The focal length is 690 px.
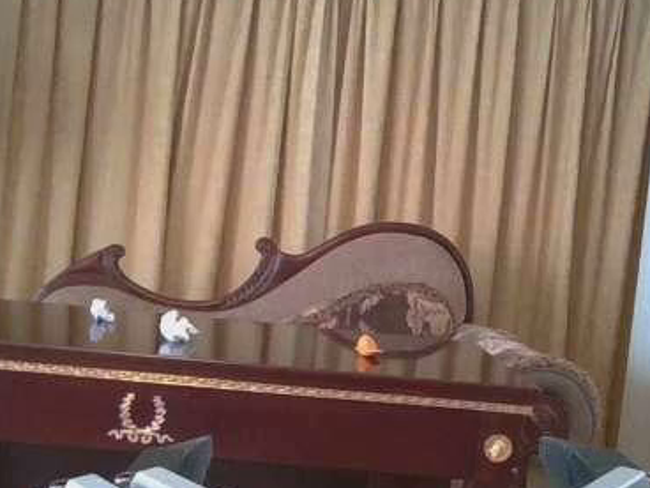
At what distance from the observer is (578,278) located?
3.258 meters

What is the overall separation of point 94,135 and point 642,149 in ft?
8.286

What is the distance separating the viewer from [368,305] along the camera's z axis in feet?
7.825

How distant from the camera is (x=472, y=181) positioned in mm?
3236

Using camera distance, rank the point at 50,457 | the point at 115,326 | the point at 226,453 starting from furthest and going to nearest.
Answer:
the point at 50,457
the point at 115,326
the point at 226,453

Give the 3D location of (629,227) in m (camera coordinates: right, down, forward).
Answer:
(1.449, -0.079, 3.250)

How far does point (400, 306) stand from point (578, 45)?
1.700m

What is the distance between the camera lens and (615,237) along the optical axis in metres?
3.271

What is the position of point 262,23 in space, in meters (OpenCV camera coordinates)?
(-0.278, -0.982, 3.171)

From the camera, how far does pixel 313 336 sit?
1282mm

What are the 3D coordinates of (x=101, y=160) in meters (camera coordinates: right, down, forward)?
(-1.000, -0.373, 3.155)

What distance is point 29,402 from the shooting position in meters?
1.020

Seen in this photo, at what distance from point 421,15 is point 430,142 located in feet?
1.899

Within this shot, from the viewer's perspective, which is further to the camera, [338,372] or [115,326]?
[115,326]

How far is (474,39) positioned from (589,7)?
565mm

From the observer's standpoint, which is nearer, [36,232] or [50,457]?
[50,457]

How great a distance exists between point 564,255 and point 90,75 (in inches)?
90.56

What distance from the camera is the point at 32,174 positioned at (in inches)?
123.53

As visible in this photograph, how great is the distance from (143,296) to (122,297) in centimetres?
8.5

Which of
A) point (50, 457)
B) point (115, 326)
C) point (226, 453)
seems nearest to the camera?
point (226, 453)

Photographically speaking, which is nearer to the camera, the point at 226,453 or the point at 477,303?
the point at 226,453

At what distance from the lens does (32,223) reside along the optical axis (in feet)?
10.317

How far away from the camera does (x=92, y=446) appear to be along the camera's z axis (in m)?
1.027
